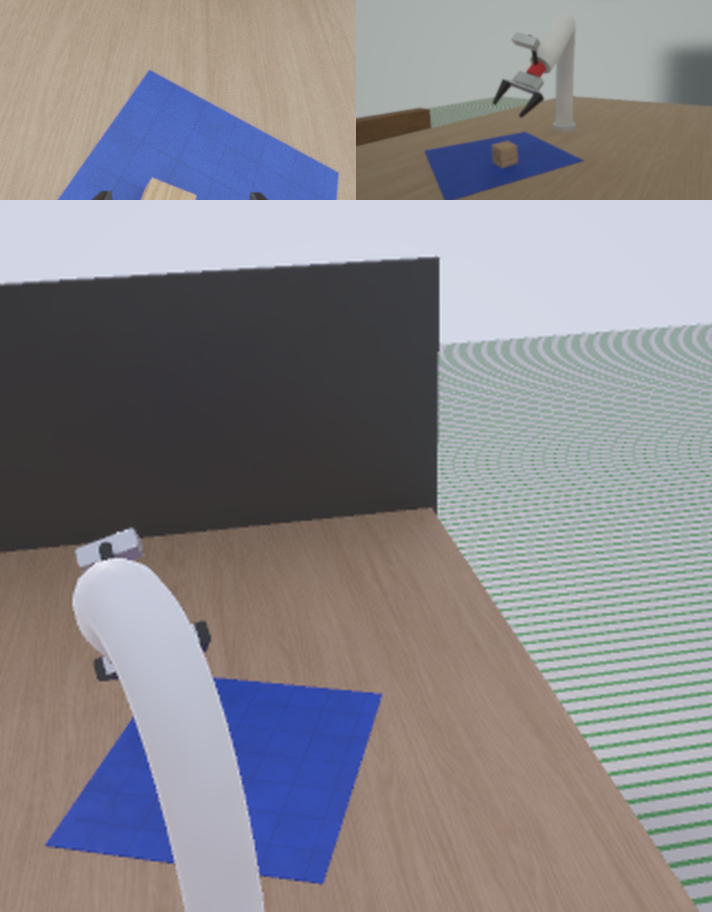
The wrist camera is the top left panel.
Query: Is the spot at pixel <184, 101> nearer the camera than the spot at pixel <110, 2> is?
Result: yes
Query: which is deeper the spot at pixel <123, 46> or the spot at pixel <156, 181>
Result: the spot at pixel <123, 46>
Query: distance from camera to the spot at pixel <167, 32>?
Result: about 411 mm
Query: How far off is the spot at pixel <168, 129> from whoever took this picture?
Result: about 323 mm
Query: How far does the camera sit from the spot at pixel <141, 81>?
Result: about 350 mm
